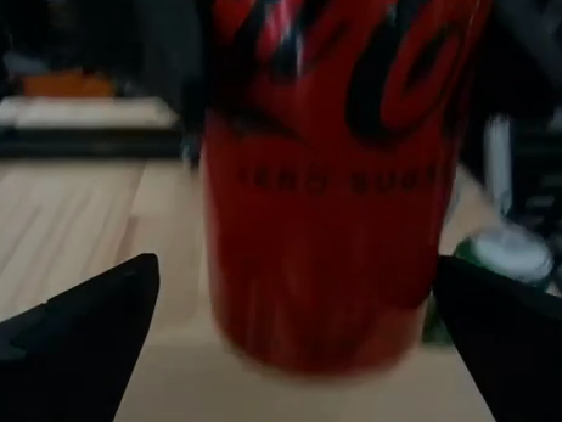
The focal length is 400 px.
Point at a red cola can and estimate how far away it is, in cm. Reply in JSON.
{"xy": [338, 63], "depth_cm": 6.9}
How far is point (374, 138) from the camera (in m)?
0.074
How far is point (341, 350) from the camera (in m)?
0.095
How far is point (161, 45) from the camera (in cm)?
6.9
